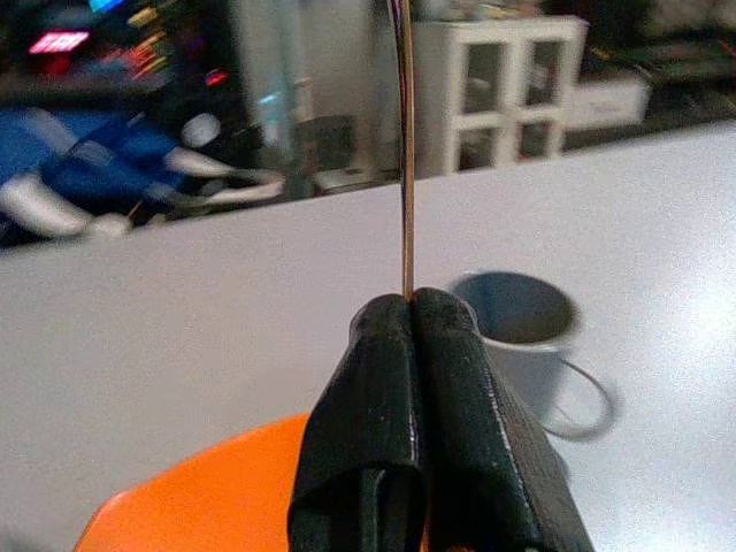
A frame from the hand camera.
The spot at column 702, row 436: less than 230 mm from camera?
no

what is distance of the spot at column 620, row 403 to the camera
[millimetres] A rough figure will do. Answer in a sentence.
I'd say 315 mm.

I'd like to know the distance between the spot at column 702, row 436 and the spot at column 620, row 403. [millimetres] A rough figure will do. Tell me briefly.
Estimated: 48 mm.

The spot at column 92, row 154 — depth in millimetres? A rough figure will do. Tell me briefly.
601 mm.

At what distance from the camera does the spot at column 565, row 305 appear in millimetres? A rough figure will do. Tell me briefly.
About 285 mm.

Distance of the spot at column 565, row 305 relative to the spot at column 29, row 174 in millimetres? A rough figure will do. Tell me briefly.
Looks like 610 mm.

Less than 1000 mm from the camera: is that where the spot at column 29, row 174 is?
yes

